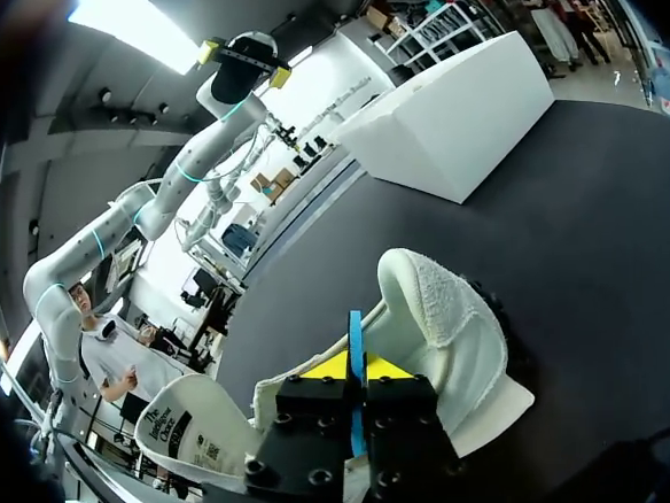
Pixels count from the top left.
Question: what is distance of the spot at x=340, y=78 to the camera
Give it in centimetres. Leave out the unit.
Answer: 367.3

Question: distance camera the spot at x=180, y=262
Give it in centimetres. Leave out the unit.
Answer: 445.1

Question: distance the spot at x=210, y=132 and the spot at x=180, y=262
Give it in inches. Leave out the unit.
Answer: 199.0

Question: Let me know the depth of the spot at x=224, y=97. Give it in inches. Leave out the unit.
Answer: 11.4

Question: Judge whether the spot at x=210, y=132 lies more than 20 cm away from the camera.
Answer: yes

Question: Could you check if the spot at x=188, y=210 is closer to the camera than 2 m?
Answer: no

